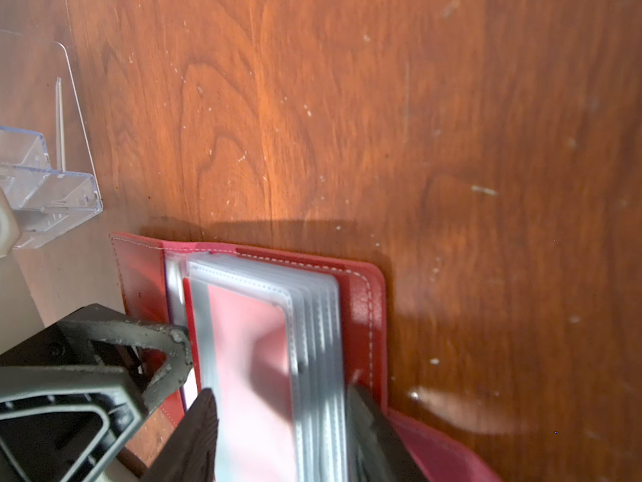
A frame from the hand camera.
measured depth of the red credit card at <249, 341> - 96 mm.
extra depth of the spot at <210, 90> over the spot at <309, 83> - 23 mm.
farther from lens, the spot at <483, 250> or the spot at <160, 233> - The spot at <160, 233>.
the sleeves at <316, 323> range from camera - 90 mm.
